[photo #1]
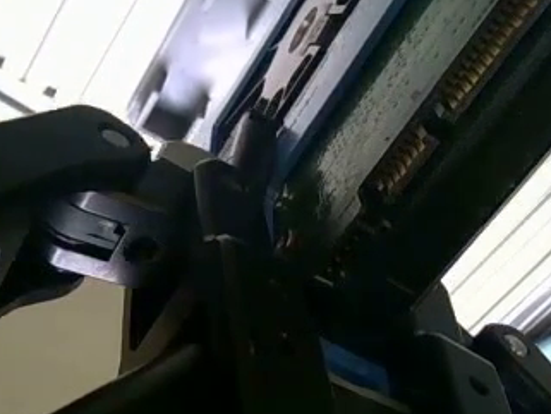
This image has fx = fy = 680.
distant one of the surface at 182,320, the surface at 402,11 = The surface at 402,11.
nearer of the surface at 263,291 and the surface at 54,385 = The surface at 263,291.
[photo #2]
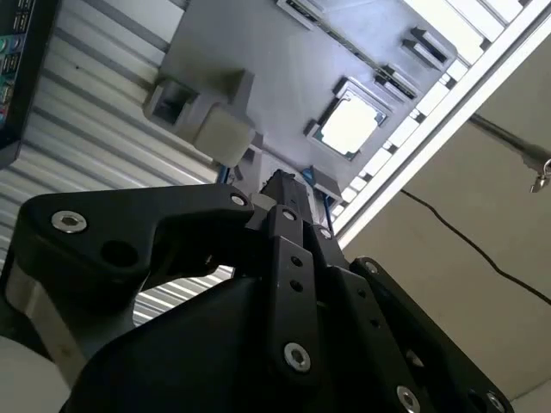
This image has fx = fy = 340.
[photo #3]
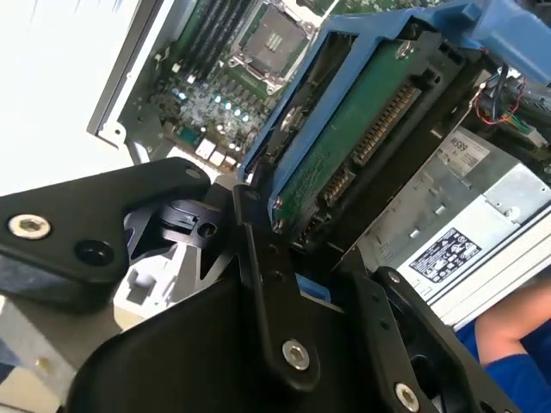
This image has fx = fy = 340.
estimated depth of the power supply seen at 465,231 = 36.0 cm.
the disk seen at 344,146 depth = 10.6 cm.
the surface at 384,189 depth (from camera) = 10.2 cm.
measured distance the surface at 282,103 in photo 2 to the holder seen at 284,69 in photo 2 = 3.0 cm.
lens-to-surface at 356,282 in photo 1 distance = 11.0 cm.
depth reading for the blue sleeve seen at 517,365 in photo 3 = 79.4 cm.
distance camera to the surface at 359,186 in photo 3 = 10.3 cm.
